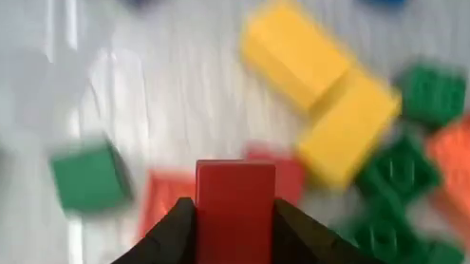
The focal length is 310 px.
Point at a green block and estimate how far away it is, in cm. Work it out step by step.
Position in the image: (92, 185)
Endpoints: (58, 190), (122, 170)
Span in the image = sqrt((122 - 58)^2 + (190 - 170)^2) = 67 px
Physical span ≈ 3.1 cm
Distance from the camera = focal length * physical span / span in the image = 310 * 3.1 / 67 = 14.3 cm
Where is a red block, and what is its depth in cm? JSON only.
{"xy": [235, 182], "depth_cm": 8.6}
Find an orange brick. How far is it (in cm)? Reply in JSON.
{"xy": [461, 146], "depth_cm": 16.1}
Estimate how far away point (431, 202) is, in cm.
17.0
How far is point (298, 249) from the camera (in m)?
0.070
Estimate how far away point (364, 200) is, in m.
0.175
